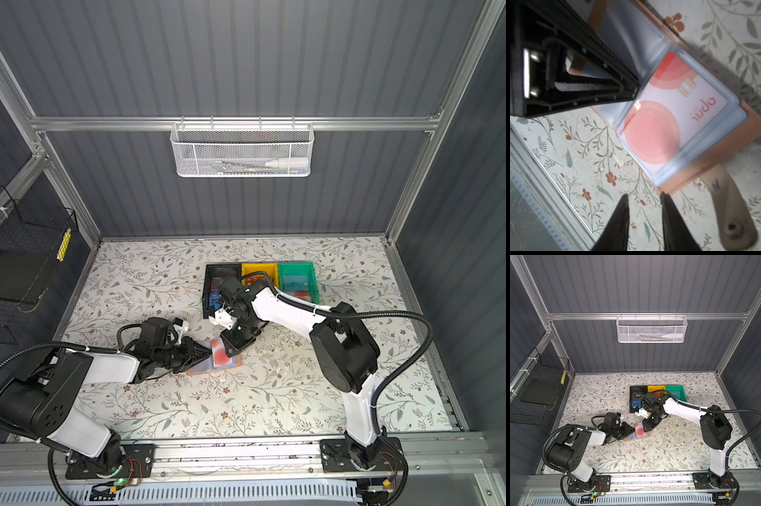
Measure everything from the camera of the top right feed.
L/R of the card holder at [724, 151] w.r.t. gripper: right
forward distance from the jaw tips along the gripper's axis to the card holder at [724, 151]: 0.023 meters
